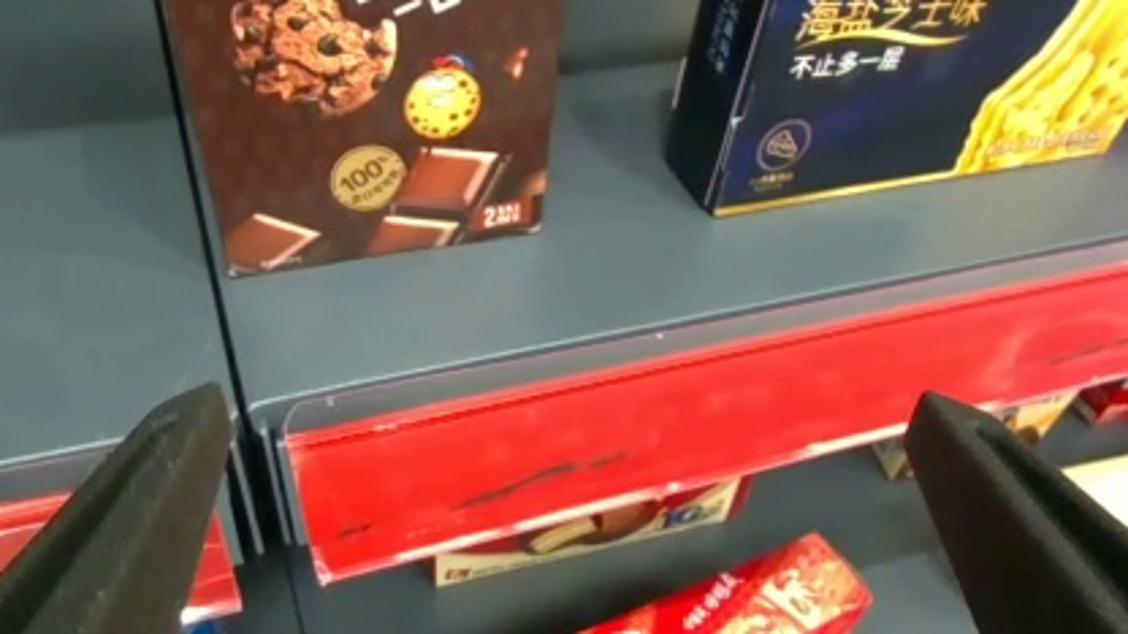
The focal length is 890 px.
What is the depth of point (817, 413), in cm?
22.6
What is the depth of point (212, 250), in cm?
22.6
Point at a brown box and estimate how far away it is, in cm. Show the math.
Location: (367, 63)
Opposite edges: (191, 116), (549, 116)
Apparent size = 549 - 191 = 358 px
Real size ≈ 8.0 cm
Distance from the camera = focal length · real size / apparent size = 890 · 8.0 / 358 = 19.9 cm
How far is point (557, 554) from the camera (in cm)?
62.2
